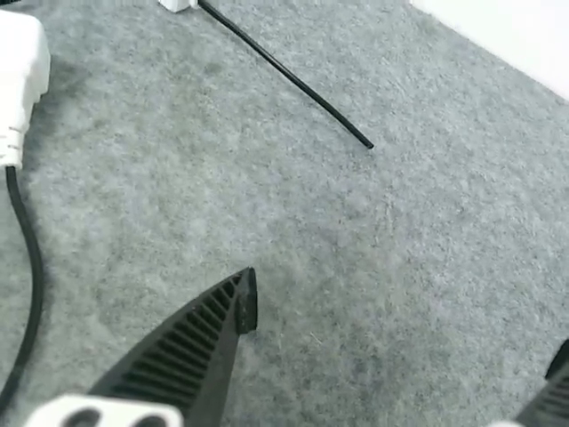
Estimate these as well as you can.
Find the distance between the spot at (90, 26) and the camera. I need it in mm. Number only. 203
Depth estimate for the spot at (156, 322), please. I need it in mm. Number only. 155
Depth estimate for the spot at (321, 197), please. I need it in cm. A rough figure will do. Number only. 21
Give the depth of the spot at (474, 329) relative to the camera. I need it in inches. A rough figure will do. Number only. 8
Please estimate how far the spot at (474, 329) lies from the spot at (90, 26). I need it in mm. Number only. 252
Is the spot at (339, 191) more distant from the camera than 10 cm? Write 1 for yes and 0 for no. 1
